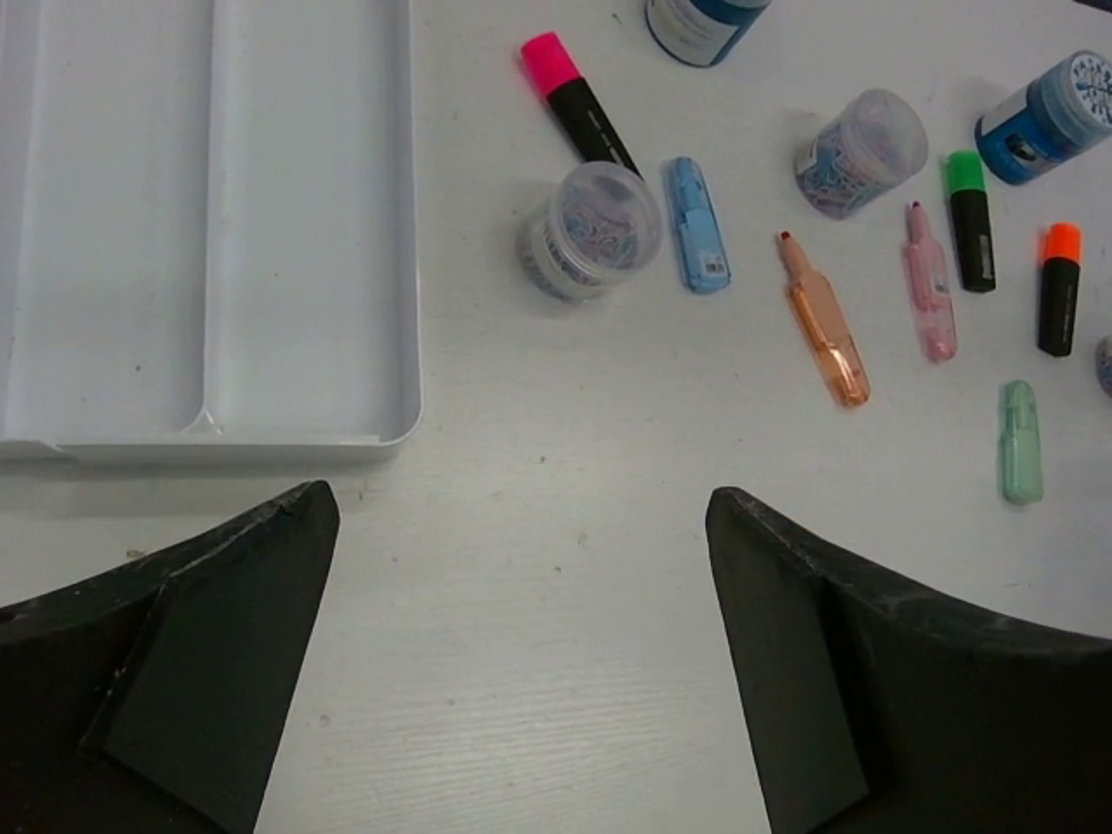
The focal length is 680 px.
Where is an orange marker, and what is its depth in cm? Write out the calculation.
Pixel: (812, 296)
Edge pixels: (783, 233), (859, 404)
Apparent size = sqrt((859 - 783)**2 + (404 - 233)**2) = 187 px
Physical size ~ 11.7 cm
Depth = focal length * physical size / apparent size = 680 * 11.7 / 187 = 42.5 cm
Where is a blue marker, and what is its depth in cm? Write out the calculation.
Pixel: (704, 264)
Edge pixels: (677, 158), (711, 293)
Apparent size = sqrt((711 - 677)**2 + (293 - 158)**2) = 139 px
Physical size ~ 8.6 cm
Depth = focal length * physical size / apparent size = 680 * 8.6 / 139 = 42.1 cm
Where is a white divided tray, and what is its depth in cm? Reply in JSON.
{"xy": [211, 235], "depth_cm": 31.3}
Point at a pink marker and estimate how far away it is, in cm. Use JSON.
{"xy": [925, 256], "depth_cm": 45.8}
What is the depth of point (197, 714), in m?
0.09
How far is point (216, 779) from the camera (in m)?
0.10
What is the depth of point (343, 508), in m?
0.31
